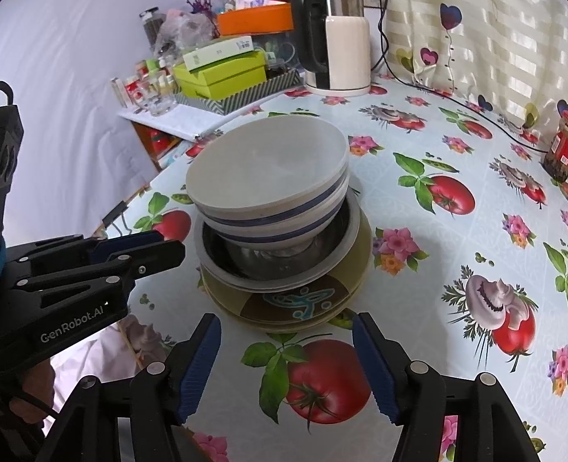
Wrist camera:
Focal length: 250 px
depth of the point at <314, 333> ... 189 mm.
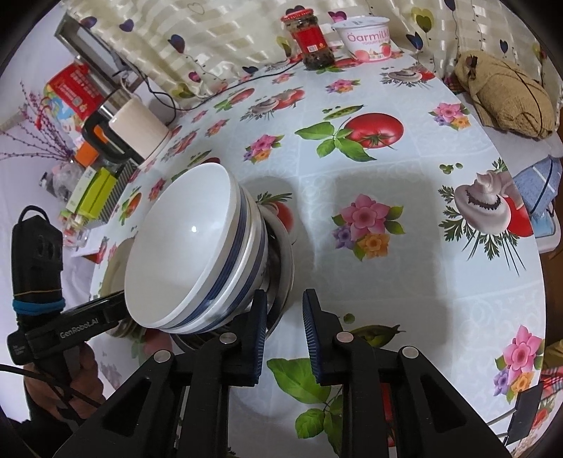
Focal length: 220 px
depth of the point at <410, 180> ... 158 mm.
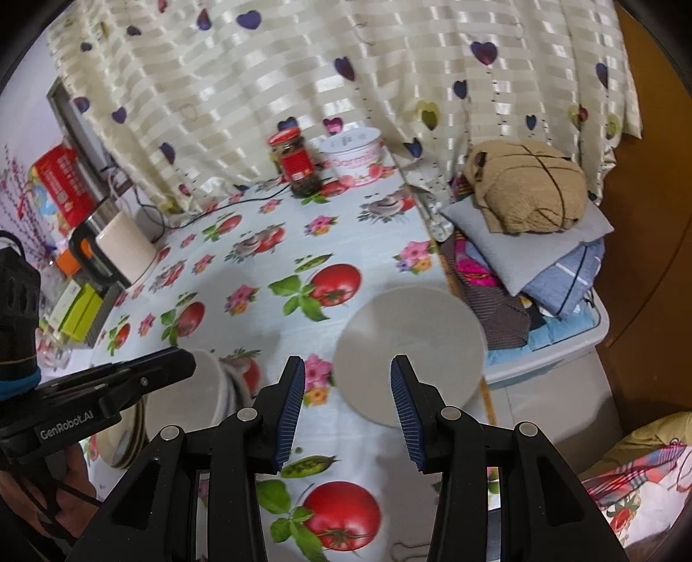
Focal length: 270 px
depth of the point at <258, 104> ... 435 mm.
